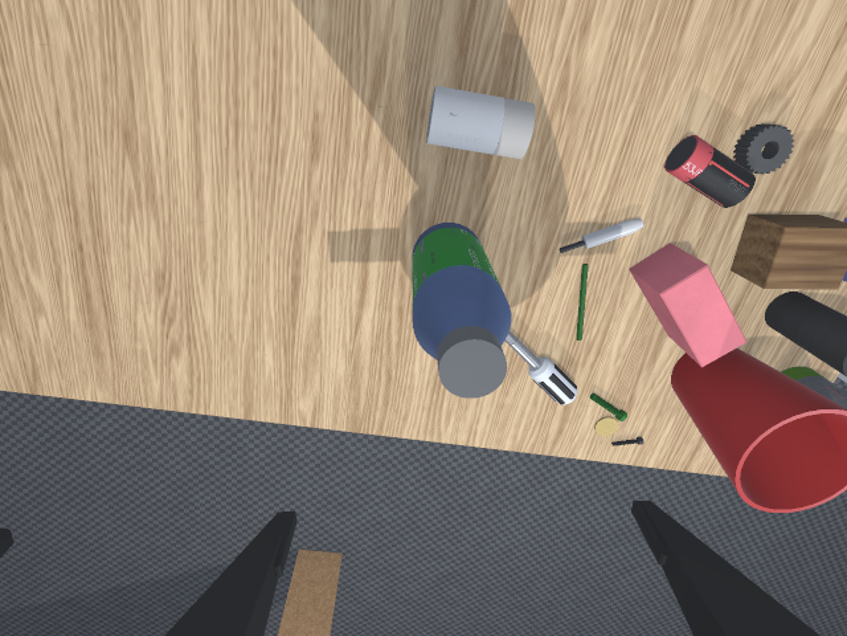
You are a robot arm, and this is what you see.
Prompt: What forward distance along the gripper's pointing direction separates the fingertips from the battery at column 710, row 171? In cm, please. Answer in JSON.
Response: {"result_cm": 21.2}

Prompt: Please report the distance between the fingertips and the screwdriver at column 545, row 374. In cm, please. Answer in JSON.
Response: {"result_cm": 25.2}

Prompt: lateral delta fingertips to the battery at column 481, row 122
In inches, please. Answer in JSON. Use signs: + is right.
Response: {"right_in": 1.0}

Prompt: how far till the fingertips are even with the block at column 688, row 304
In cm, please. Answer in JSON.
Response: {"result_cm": 18.8}

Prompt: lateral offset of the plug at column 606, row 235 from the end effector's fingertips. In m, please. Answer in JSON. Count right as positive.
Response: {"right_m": 0.121}

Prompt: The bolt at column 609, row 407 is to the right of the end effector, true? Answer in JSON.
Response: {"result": true}

